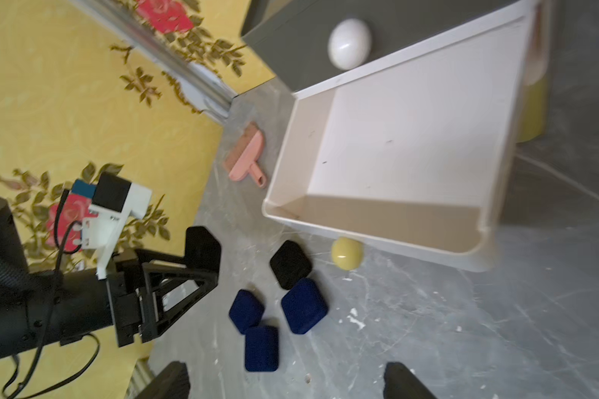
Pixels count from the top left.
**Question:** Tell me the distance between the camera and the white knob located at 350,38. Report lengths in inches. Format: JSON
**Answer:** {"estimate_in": 7.3}

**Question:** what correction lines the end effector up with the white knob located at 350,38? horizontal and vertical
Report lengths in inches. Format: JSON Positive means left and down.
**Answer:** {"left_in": -1.9, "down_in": -4.7}

